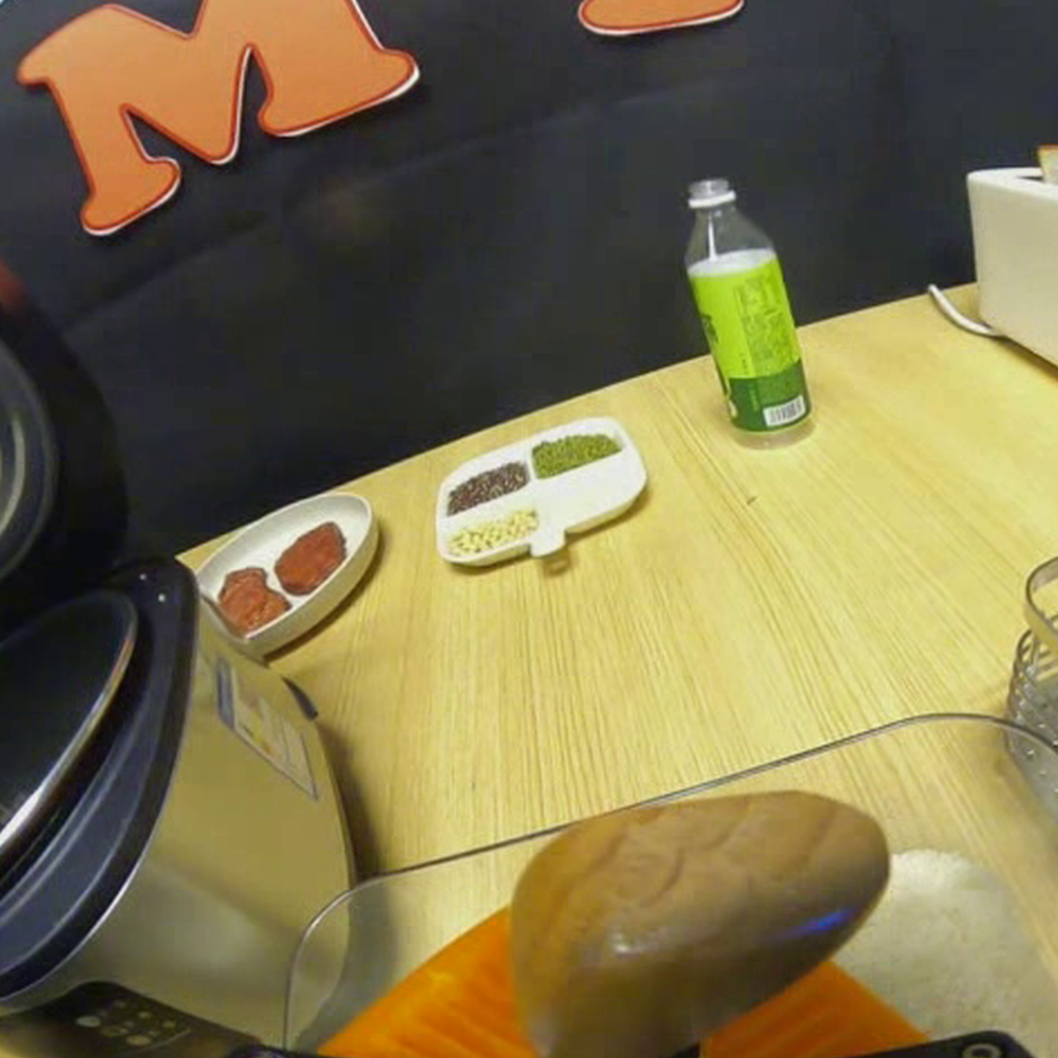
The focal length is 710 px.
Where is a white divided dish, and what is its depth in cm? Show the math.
Pixel: (578, 497)
Endpoints: (436, 534), (641, 457)
Apparent size = sqrt((641 - 436)^2 + (534 - 457)^2) = 219 px
True size: about 16.4 cm
Distance = focal length * true size / apparent size = 710 * 16.4 / 219 = 53.2 cm
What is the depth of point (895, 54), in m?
0.50
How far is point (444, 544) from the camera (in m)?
0.50
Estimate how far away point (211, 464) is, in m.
0.68
